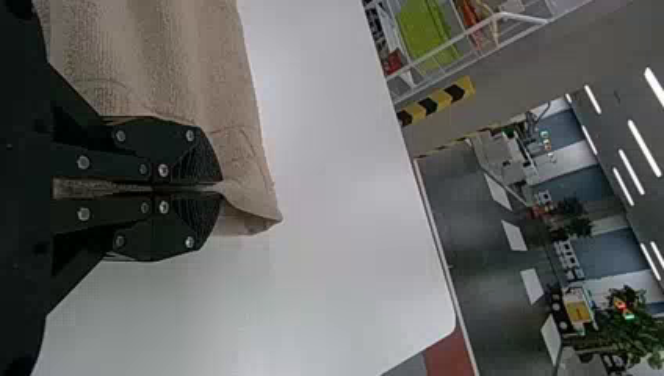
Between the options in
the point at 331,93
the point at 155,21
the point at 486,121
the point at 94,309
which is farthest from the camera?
the point at 486,121

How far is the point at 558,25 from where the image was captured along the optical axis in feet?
6.236

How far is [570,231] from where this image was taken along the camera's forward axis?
12.239 meters

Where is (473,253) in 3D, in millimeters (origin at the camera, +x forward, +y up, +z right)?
(3978, -779, 1602)

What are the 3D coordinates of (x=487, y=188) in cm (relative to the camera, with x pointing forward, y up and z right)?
(639.3, -4.1, 284.1)

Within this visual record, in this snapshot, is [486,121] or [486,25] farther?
[486,121]

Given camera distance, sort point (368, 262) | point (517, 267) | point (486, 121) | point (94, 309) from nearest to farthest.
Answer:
point (94, 309) → point (368, 262) → point (486, 121) → point (517, 267)

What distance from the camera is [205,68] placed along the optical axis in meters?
0.285

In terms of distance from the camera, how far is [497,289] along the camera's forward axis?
13.966 ft

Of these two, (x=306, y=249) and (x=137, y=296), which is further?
(x=306, y=249)

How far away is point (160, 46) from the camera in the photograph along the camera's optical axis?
251mm

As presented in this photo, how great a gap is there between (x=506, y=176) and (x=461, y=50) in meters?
7.151

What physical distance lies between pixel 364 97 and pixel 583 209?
45.632 ft

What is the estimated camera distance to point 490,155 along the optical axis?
6.864 m

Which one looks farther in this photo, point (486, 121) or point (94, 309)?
point (486, 121)

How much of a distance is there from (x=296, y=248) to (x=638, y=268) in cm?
1518.3

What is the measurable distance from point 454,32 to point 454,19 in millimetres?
62

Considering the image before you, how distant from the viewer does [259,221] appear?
0.945 feet

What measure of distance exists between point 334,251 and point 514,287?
559.5cm

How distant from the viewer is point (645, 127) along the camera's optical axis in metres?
6.355

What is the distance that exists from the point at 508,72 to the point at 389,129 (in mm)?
1882

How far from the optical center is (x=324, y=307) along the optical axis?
0.317 meters

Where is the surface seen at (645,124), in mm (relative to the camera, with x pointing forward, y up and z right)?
(6306, 1161, 5775)
